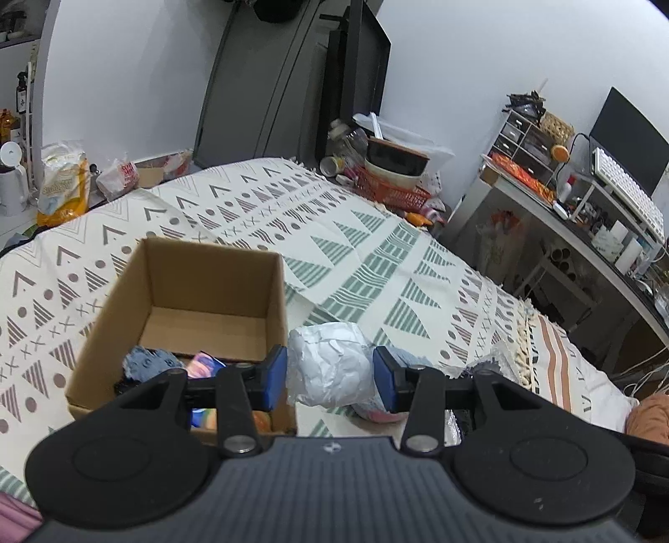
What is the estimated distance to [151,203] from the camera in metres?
0.458

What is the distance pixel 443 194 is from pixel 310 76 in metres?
0.645

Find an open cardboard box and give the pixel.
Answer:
(201, 293)

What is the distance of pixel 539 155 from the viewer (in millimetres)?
750

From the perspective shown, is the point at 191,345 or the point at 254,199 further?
the point at 254,199

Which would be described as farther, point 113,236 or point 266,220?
point 266,220

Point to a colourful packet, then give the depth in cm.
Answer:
(203, 364), 26.4 cm

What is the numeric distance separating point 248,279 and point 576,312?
1.118 meters

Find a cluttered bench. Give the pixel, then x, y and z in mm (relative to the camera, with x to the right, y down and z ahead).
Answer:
[586,226], at (779, -160, 703)

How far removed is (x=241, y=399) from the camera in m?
0.078

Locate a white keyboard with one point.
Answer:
(627,192)

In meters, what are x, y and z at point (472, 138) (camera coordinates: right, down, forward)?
(0.501, -0.496, 0.945)

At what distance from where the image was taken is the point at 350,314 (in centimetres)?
40.6

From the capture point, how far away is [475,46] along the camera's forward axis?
0.779 metres

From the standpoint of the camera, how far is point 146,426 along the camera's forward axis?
2.29 inches

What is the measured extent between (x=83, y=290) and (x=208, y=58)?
151.2cm

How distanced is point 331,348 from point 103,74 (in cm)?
142.7

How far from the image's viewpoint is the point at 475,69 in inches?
32.31

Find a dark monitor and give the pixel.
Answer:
(627, 138)

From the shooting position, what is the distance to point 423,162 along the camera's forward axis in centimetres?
71.2

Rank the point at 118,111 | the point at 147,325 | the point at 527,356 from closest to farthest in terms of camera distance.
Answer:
1. the point at 147,325
2. the point at 527,356
3. the point at 118,111

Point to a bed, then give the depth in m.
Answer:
(376, 234), 0.632 m

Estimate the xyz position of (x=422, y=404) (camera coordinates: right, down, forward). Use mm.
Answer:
(25, 34, 77)
